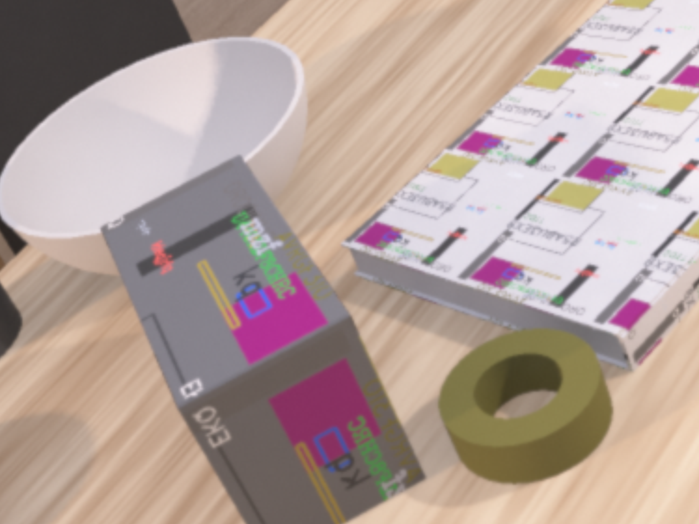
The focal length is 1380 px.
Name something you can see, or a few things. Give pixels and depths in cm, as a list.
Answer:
- book [642, 157]: 56.3 cm

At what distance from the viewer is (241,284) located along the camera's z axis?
479 mm

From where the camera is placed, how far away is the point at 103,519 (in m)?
0.533

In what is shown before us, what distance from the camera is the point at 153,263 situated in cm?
51.1

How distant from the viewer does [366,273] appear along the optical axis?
597mm

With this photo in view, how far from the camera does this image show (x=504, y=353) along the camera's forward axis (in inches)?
19.57

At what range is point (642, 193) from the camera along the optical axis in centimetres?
54.5

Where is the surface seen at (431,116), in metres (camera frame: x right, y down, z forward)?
(0.040, -0.072, 0.684)

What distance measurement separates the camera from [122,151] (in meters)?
0.721

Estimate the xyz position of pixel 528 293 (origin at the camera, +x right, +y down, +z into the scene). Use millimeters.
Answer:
(67, 12, 521)

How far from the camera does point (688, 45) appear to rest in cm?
61.7
